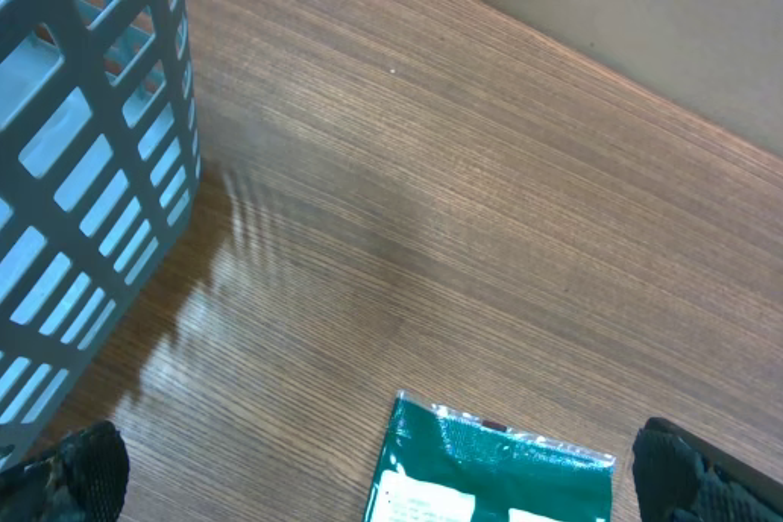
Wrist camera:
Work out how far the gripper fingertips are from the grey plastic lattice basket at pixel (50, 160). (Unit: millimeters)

about 130 millimeters

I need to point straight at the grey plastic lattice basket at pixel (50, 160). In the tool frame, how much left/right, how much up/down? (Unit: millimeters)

left 99 millimeters, up 39 millimeters

